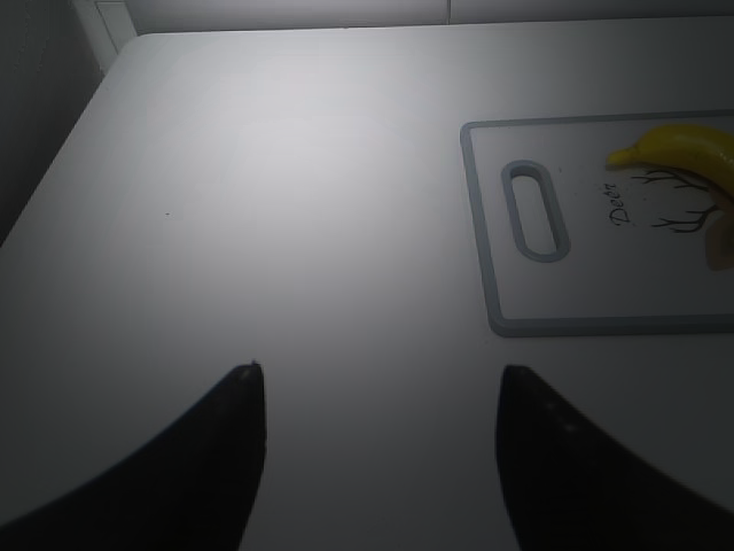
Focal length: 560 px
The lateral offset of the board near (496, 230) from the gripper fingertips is 9.4 cm to the right.
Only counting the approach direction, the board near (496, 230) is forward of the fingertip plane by 31.9 cm.
